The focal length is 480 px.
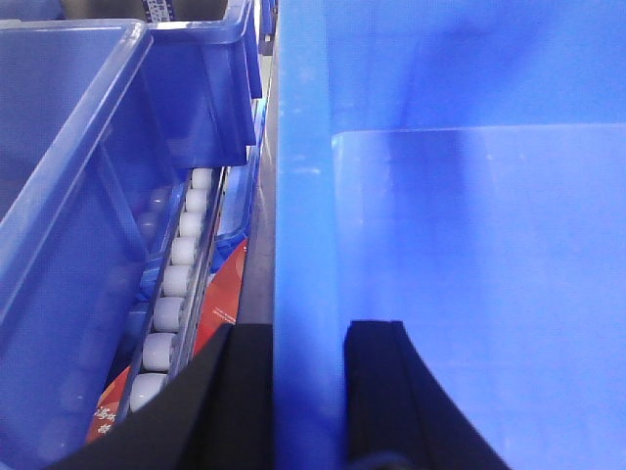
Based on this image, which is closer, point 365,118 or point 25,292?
point 25,292

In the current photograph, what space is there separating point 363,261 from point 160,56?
267 mm

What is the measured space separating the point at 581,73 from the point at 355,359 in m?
0.29

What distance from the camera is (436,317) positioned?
270mm

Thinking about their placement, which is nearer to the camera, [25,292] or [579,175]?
[25,292]

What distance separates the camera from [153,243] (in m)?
0.45

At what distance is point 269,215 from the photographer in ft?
1.21

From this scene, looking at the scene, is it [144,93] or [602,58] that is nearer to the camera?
[602,58]

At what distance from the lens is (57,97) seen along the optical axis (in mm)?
437

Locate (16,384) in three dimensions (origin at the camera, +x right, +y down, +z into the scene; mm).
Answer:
(-140, 84, 239)

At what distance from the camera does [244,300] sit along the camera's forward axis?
1.102 feet

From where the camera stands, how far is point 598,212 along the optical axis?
313mm

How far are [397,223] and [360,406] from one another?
0.23 m

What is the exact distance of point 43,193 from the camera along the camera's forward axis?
24.5 centimetres

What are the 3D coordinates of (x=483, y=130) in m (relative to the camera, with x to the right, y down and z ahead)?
(0.117, -0.053, 0.313)

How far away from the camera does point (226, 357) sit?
9.9cm

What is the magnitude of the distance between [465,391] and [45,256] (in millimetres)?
230

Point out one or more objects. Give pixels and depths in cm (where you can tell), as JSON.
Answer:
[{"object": "red printed sheet", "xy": [222, 295]}, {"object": "blue bin", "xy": [470, 246], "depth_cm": 28.6}]
